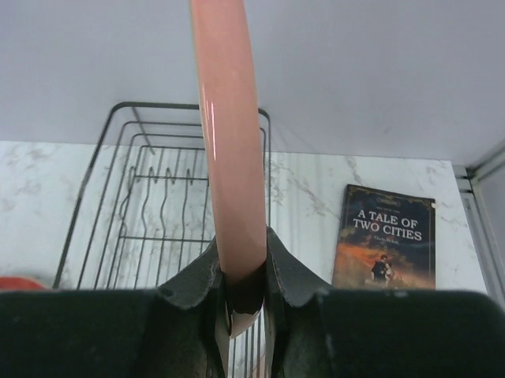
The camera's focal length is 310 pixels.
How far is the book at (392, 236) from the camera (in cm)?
48.9
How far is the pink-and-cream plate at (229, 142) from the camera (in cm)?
8.6
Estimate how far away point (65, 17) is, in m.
0.352
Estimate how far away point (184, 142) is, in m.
0.559
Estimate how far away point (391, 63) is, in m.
0.391
